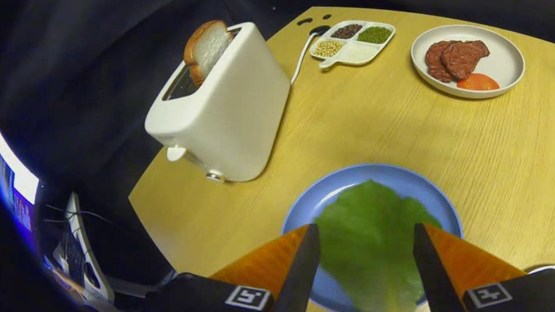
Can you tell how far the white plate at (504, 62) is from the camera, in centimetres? 27.6 cm
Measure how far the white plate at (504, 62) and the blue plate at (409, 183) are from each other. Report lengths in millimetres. 316 mm
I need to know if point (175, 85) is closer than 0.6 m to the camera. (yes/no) Yes
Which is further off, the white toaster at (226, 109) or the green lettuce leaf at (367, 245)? The white toaster
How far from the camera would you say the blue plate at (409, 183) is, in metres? 0.263 m
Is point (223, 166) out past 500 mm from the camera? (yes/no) No
